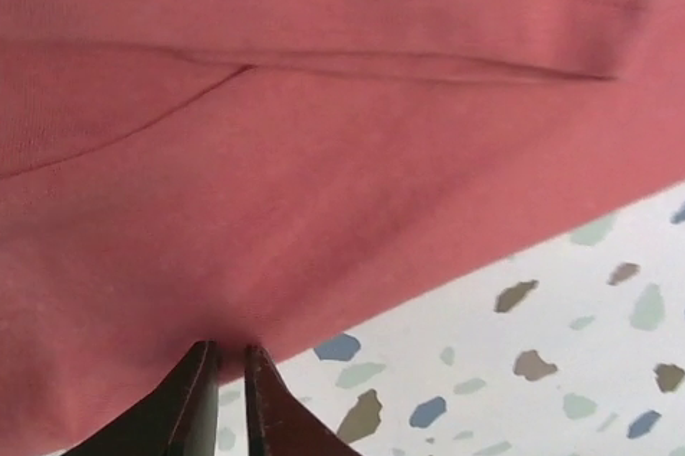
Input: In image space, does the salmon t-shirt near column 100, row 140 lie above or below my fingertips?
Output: Above
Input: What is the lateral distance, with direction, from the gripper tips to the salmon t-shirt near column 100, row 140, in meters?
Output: Left 0.028 meters
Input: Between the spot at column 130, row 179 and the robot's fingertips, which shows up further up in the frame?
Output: The spot at column 130, row 179
